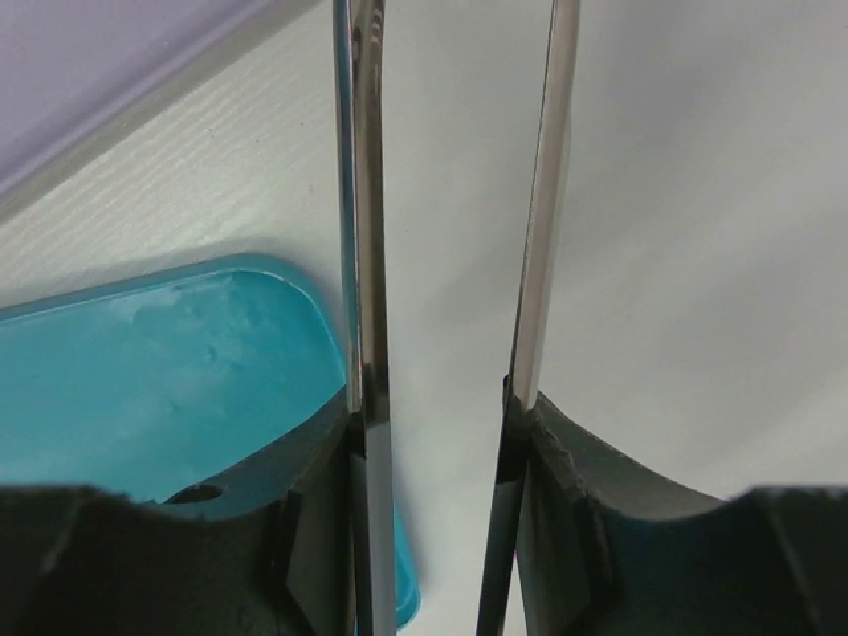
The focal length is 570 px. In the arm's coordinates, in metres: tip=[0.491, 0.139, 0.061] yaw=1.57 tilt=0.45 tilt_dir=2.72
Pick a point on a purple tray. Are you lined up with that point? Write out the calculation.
Purple tray: at (16, 73)
Spot straight below the gripper: (412, 306)
Offset right in the image ≈ -0.096 m
Offset up in the image ≈ 0.073 m
Image right, in the arm's axes = (cos(yaw), sin(yaw)) = (cos(1.57), sin(1.57)) = (0.001, 1.000)
Image up, in the arm's axes = (-sin(yaw), cos(yaw)) = (-1.000, 0.001)
Move = offset right × image right + offset up × image up = -0.096 × (0.001, 1.000) + 0.073 × (-1.000, 0.001) = (-0.073, -0.096) m
New position = tip + move = (0.491, 0.139) + (-0.073, -0.096) = (0.418, 0.043) m
Length of the move = √((-0.073)² + (-0.096)²) = 0.121 m
Lined up (within 0.02 m)? 0.121 ≥ 0.02, so no
